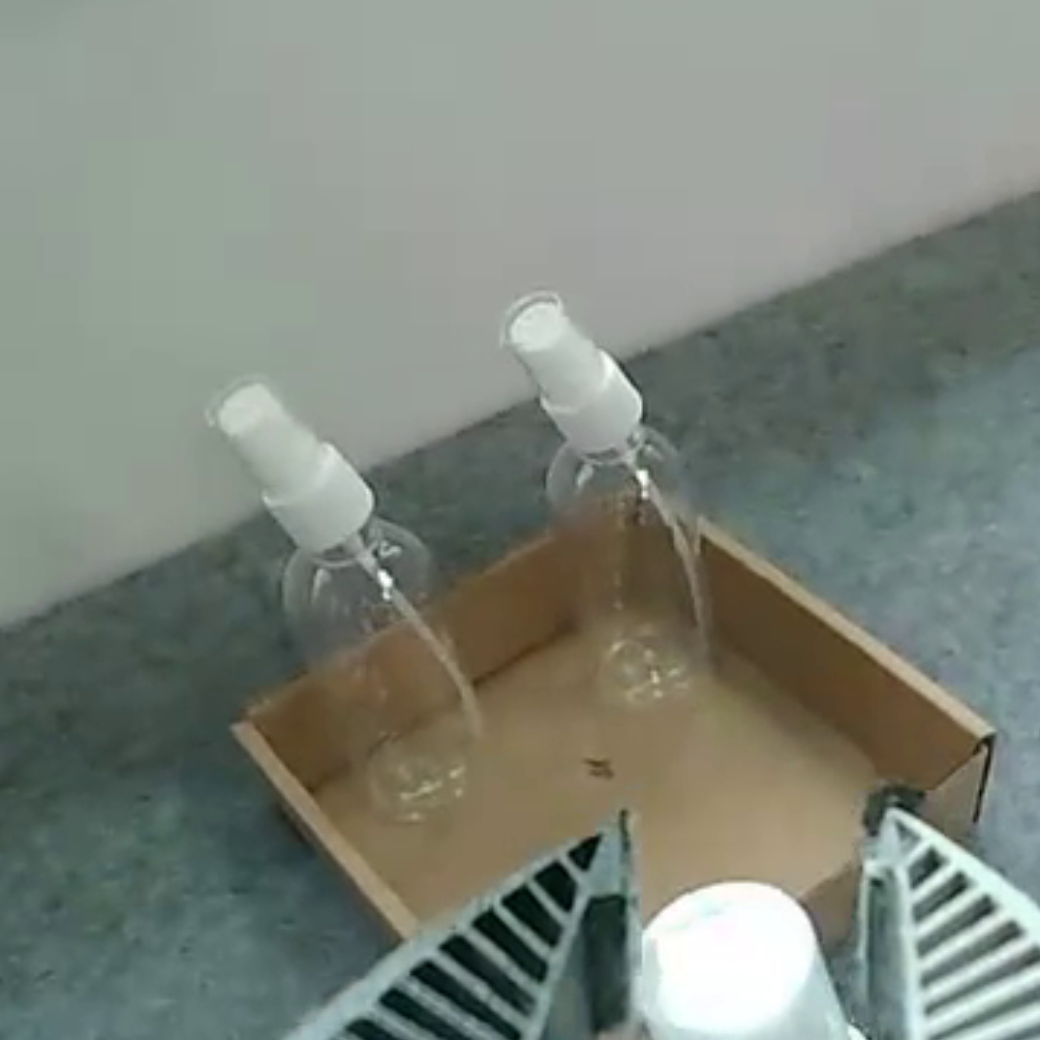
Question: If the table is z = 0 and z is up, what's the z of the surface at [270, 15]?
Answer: 6.6 inches

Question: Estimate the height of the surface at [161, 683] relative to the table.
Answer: 0.0 inches

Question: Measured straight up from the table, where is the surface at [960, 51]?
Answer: 2.9 inches

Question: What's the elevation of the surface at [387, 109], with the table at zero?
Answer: 5.0 inches

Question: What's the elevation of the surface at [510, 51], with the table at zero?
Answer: 5.3 inches

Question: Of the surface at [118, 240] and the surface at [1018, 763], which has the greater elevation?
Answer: The surface at [118, 240]

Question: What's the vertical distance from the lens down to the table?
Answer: 12.6 inches

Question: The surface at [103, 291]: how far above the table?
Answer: 4.0 inches

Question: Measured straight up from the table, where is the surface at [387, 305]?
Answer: 2.4 inches

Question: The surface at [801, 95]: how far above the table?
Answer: 3.2 inches

